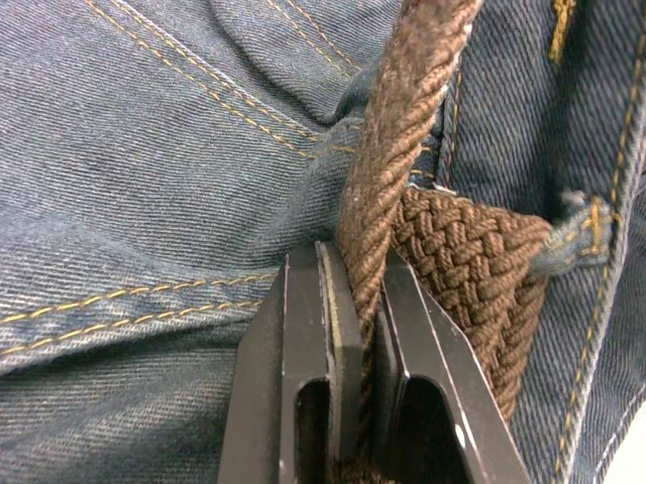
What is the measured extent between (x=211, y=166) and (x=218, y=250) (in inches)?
0.94

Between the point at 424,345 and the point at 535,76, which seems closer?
the point at 424,345

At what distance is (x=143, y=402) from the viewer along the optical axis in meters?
0.072

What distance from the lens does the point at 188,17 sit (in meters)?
0.121

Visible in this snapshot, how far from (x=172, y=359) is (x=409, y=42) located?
7.4 centimetres

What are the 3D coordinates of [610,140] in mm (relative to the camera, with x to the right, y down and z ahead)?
(56, -19, 76)

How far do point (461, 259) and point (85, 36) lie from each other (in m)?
0.117

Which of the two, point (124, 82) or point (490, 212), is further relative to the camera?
point (124, 82)

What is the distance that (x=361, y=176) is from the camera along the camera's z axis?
0.245 feet

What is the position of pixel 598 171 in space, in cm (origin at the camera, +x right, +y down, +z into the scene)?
(5.5, -1.4, 7.8)

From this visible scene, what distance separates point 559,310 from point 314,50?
0.338 feet

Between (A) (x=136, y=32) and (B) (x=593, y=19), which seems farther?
(A) (x=136, y=32)

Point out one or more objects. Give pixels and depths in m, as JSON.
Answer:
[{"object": "belt", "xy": [403, 130], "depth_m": 0.066}]

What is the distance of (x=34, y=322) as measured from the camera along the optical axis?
0.070 metres

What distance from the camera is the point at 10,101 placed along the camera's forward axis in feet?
0.324

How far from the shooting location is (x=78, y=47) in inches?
4.29

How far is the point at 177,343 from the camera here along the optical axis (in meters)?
0.080

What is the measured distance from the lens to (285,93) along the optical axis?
12.0cm
